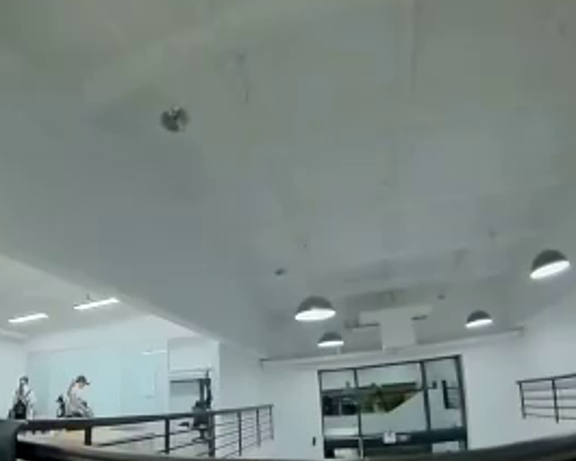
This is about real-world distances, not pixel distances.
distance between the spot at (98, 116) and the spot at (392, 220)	3.66 m
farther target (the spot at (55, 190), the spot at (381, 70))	The spot at (381, 70)
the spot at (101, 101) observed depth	2.33 m
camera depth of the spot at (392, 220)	4.53 m
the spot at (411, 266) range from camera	5.63 m
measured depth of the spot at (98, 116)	2.42 m
